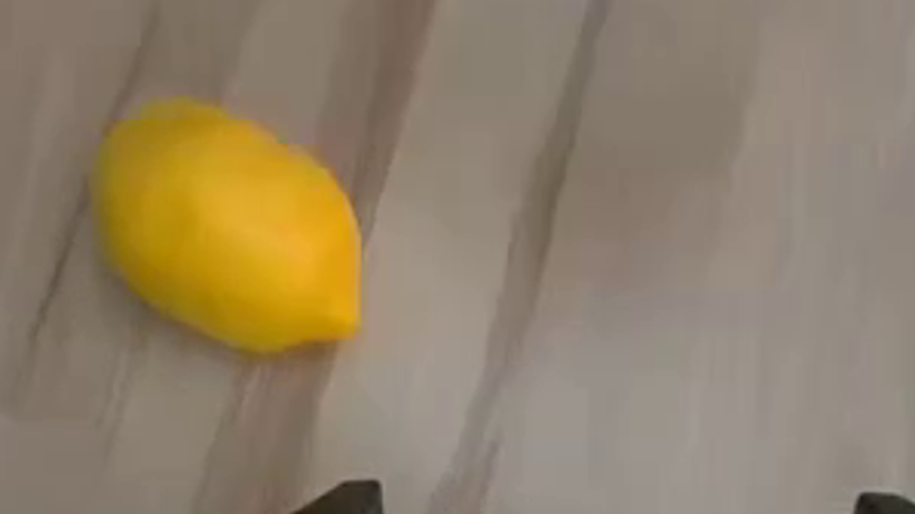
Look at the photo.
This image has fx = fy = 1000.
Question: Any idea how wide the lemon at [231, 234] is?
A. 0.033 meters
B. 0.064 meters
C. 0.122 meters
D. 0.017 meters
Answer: B. 0.064 meters

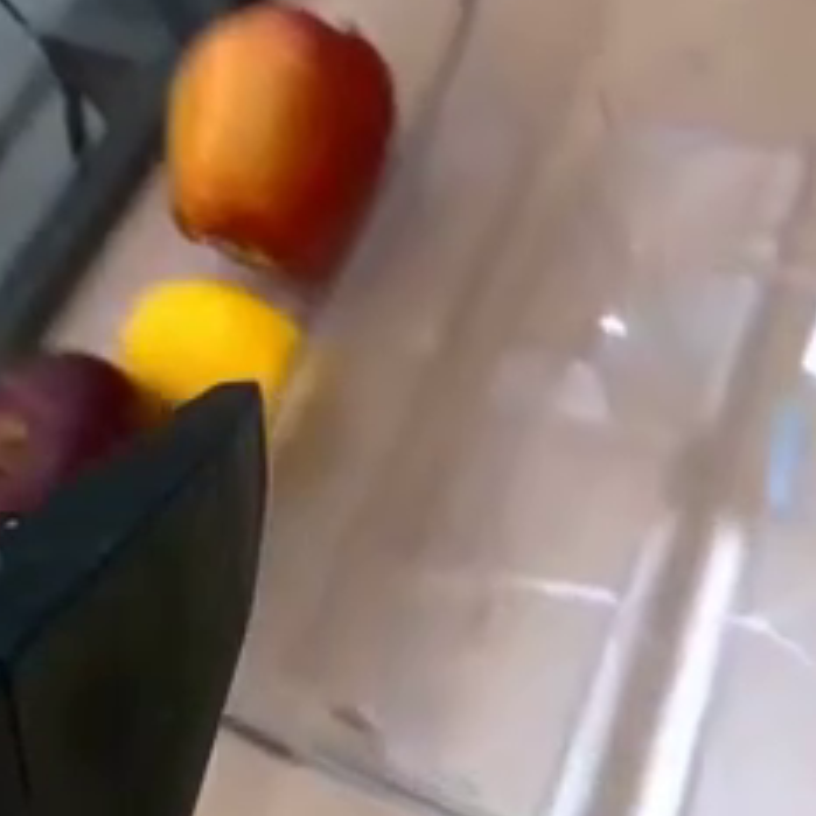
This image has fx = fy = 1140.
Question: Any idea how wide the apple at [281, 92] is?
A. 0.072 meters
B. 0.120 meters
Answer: A. 0.072 meters

